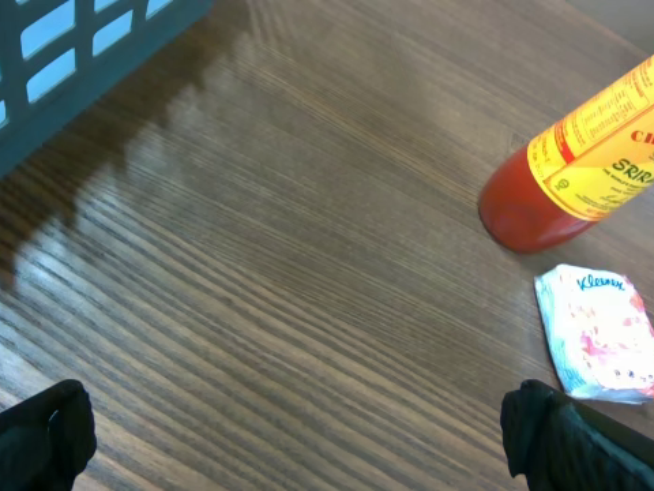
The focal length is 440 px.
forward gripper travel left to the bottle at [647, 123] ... 0.132 m
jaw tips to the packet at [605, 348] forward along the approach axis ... 0.118 m
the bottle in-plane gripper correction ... right: 0.155 m, up: 0.035 m
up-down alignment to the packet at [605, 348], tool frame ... down: 0.081 m
